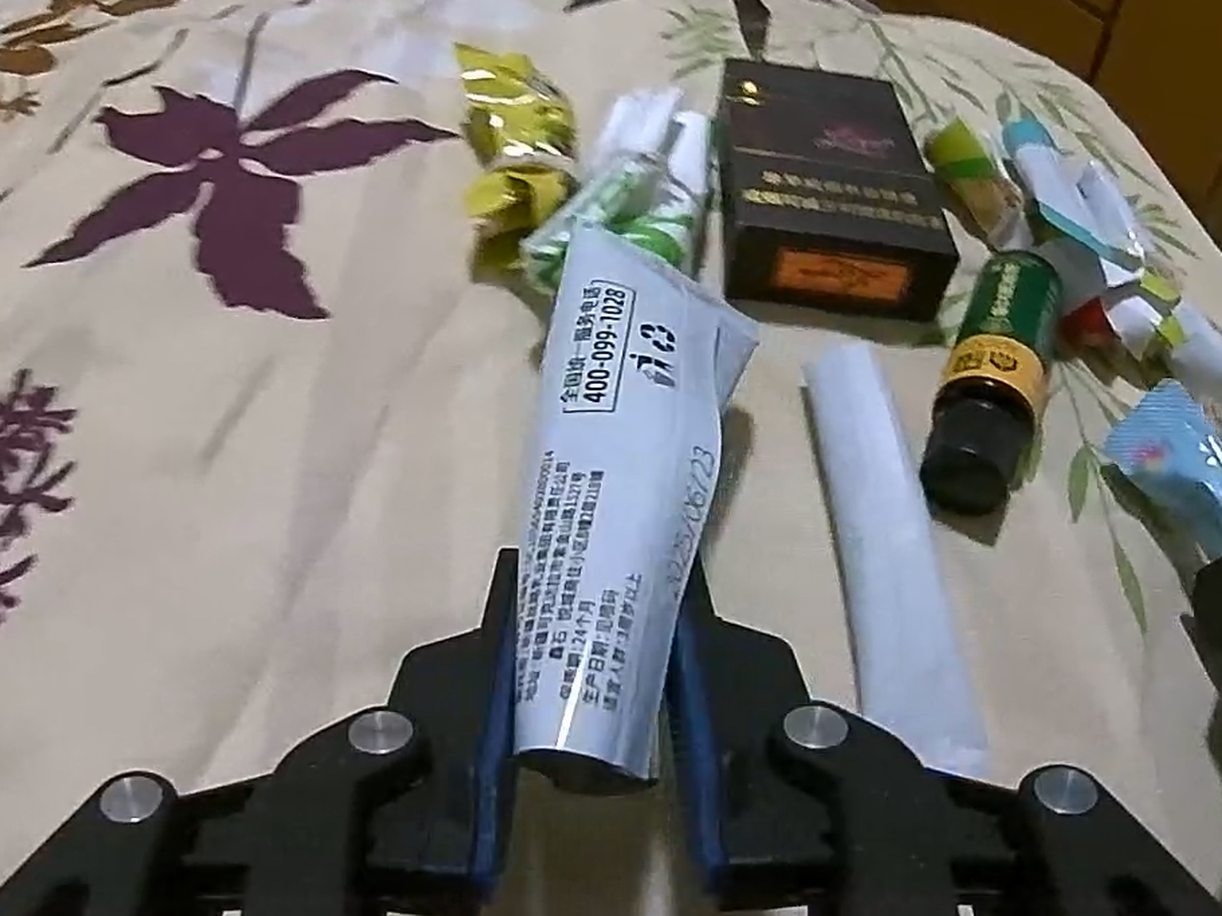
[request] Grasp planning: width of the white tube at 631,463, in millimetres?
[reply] 24
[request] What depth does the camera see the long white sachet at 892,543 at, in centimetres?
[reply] 14
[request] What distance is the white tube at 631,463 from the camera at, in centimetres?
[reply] 11
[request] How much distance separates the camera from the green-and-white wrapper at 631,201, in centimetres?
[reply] 18
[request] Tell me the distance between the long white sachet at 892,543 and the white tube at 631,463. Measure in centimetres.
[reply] 6
